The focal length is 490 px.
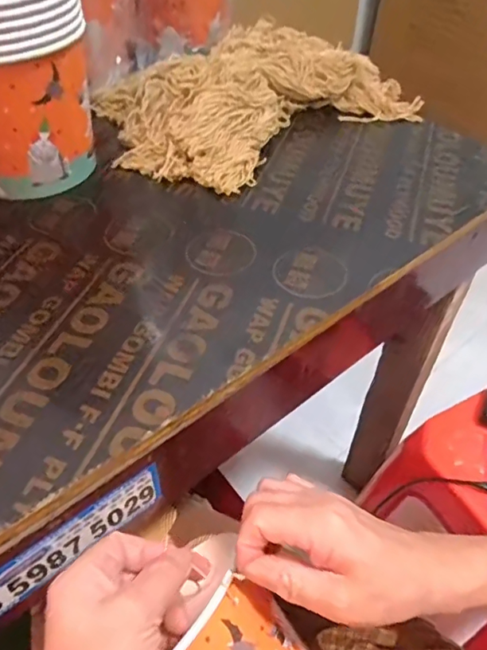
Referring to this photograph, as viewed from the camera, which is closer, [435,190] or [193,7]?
[435,190]

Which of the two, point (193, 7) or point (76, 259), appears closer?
point (76, 259)

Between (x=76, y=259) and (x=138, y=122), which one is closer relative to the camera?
(x=76, y=259)

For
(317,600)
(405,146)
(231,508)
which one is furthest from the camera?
(231,508)

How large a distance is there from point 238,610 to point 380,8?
152.2 centimetres

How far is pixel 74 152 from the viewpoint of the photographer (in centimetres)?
47.8

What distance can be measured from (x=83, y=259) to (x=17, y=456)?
0.186 m

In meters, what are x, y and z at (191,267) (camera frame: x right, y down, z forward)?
(-0.045, -0.050, 0.419)

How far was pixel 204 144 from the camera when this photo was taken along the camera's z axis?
1.640 ft

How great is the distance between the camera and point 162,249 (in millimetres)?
434

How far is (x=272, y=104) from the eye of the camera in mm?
562

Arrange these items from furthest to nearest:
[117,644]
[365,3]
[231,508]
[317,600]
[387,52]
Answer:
[387,52]
[365,3]
[231,508]
[317,600]
[117,644]

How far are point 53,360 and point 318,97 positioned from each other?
1.471 feet

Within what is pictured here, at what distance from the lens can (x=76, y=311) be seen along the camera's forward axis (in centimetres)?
38.5

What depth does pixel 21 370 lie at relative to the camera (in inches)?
13.63

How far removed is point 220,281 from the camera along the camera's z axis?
0.408m

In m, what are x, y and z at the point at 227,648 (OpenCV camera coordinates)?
(-0.009, 0.193, 0.291)

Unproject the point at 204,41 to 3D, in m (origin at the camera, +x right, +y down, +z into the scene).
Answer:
(-0.053, -0.390, 0.671)

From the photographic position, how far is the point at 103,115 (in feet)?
1.934

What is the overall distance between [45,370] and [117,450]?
8.7 centimetres

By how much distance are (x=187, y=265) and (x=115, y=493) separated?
193mm

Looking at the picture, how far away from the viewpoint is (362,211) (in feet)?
1.582

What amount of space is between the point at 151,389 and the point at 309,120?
0.415 meters
